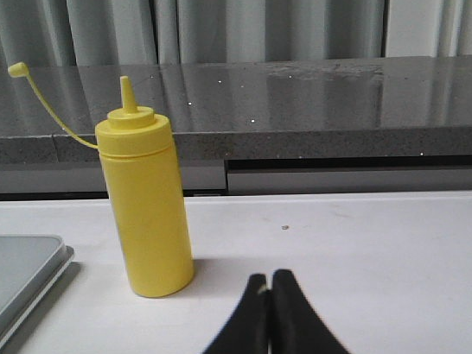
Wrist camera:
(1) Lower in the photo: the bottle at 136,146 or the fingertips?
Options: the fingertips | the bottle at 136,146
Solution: the fingertips
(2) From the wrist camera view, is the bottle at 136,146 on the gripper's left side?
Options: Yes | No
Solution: Yes
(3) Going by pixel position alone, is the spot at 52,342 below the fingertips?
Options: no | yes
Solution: yes
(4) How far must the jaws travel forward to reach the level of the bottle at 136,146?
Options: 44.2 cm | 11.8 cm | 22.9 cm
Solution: 22.9 cm
